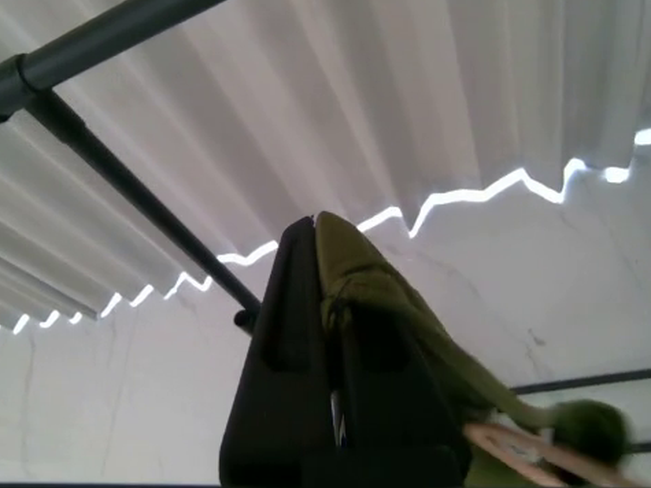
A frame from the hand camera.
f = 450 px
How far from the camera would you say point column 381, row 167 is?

Maybe 1.28 m.

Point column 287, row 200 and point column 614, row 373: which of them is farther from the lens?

Point column 287, row 200 is deeper.

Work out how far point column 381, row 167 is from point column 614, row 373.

approx 0.74 m

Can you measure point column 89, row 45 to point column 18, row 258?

Estimated: 1.59 m.

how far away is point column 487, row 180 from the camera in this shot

Approximately 1.38 m.

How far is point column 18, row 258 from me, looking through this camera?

The camera is 1.51 m from point column 18, row 258.

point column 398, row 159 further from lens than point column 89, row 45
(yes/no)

yes

